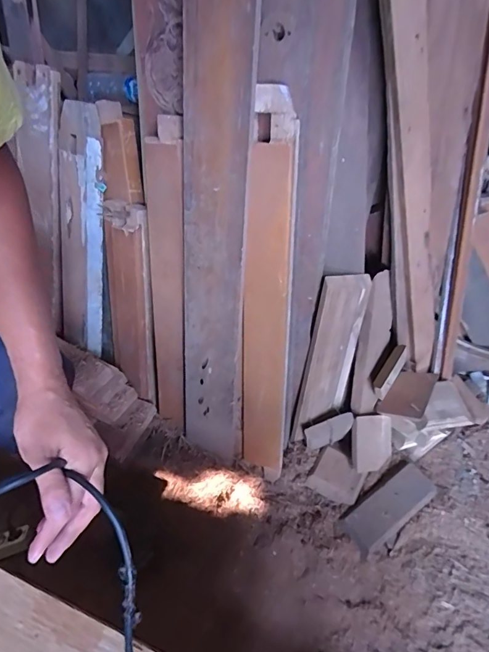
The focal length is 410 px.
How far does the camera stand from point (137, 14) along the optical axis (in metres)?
0.85

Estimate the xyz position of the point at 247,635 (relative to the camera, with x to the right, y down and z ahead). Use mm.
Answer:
(8, 732, 971)

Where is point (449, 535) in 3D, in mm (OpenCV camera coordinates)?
(510, 522, 1019)

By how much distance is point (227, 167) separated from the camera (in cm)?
80.3

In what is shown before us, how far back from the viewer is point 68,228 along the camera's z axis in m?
1.19

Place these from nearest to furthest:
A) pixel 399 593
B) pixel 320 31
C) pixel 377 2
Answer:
pixel 377 2
pixel 320 31
pixel 399 593

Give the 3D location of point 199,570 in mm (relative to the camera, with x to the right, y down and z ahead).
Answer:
(-115, 617, 1039)

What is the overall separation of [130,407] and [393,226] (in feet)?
2.83

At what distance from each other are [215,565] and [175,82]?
44.20 inches

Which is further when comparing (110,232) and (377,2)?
(110,232)

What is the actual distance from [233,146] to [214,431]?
0.70 m

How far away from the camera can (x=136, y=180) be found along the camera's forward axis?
1.11m

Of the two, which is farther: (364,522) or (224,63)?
(364,522)

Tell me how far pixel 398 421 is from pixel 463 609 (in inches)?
17.45

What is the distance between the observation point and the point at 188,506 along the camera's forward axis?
111.3 centimetres

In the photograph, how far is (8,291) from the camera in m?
0.41

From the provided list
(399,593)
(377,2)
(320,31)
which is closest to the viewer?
(377,2)

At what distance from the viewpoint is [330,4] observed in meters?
0.78

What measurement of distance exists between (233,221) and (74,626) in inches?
26.93

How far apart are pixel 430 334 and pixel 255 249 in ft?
1.99

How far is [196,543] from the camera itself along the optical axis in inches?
41.93

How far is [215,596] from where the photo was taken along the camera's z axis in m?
1.01
